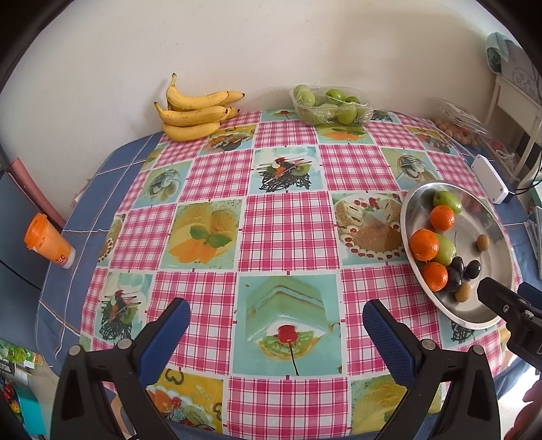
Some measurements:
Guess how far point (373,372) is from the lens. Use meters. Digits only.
0.168

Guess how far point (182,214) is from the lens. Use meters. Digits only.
0.315

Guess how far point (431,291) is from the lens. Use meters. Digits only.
0.174

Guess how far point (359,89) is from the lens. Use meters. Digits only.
0.416

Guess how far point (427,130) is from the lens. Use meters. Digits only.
0.389

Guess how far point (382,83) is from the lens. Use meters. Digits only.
0.387

